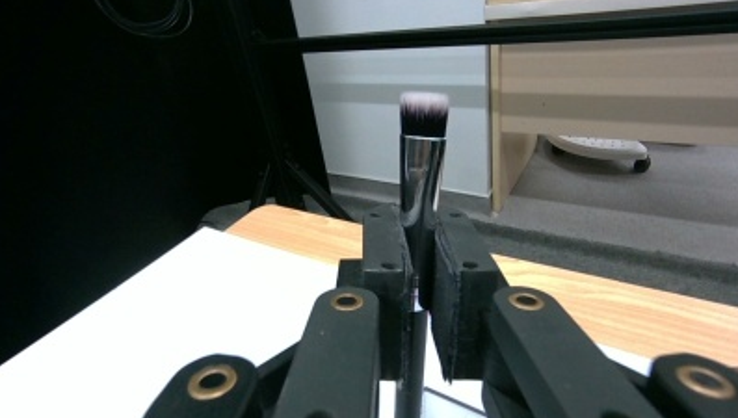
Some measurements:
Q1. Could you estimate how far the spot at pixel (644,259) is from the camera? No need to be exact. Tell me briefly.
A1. Approximately 1188 mm.

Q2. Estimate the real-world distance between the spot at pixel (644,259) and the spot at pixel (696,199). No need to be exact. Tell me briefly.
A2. Approximately 410 mm.

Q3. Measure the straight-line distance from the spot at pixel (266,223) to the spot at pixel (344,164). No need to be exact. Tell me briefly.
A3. Somewhere around 1185 mm.

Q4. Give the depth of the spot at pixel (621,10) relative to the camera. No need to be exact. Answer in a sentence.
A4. I'd say 959 mm.

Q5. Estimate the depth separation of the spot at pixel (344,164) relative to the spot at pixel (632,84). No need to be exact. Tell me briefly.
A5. 609 mm, approximately.

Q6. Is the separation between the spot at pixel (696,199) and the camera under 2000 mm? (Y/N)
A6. Y

